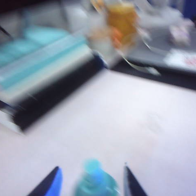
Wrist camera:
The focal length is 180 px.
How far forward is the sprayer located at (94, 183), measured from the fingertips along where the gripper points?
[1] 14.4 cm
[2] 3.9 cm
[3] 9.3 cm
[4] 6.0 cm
2
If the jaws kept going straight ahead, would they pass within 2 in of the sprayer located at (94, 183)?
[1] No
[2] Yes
1
